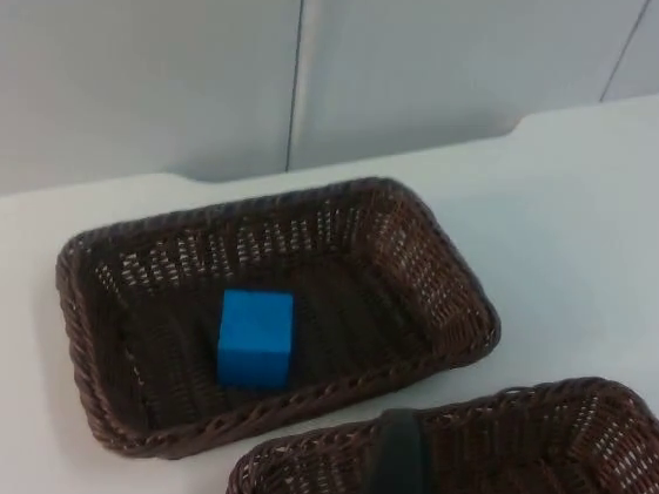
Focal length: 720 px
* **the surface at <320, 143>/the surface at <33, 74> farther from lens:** The surface at <320, 143>.
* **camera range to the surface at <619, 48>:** 0.83 m.
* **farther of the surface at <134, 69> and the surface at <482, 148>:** The surface at <482, 148>.
